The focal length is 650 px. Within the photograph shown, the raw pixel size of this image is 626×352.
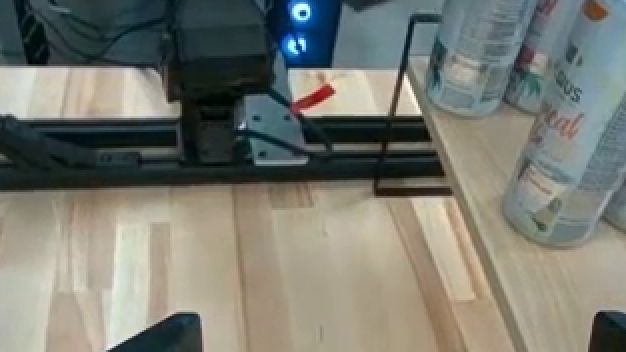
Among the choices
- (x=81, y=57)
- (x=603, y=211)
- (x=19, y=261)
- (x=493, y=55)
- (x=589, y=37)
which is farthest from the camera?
(x=81, y=57)

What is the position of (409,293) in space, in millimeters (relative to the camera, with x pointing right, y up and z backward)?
(79, -96, -526)

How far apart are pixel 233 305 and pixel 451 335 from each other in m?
0.171

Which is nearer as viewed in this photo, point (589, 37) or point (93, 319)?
point (589, 37)

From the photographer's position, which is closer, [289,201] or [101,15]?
[289,201]

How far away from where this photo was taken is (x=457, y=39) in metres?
0.425

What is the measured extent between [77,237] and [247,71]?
7.62 inches

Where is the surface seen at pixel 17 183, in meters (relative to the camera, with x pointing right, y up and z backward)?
(-0.250, -0.007, -0.565)

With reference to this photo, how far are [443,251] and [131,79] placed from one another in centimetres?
37.7

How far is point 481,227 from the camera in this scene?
38.2 centimetres

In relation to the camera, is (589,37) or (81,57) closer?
(589,37)

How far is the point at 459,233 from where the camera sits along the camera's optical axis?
583mm

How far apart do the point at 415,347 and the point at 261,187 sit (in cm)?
21.0

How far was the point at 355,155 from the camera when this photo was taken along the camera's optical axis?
0.624 meters

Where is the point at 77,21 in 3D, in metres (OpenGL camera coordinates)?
(-0.648, 0.423, -1.875)

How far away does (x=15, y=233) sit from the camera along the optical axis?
53.4cm

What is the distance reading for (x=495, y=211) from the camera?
0.392 m

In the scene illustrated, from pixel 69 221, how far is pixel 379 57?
6.391ft

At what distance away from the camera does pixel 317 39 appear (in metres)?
2.156

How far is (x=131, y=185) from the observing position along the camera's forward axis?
1.919 feet

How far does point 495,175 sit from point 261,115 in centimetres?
27.7

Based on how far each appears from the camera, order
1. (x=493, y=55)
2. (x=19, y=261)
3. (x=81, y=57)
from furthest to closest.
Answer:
1. (x=81, y=57)
2. (x=19, y=261)
3. (x=493, y=55)

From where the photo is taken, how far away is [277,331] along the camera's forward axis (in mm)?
485
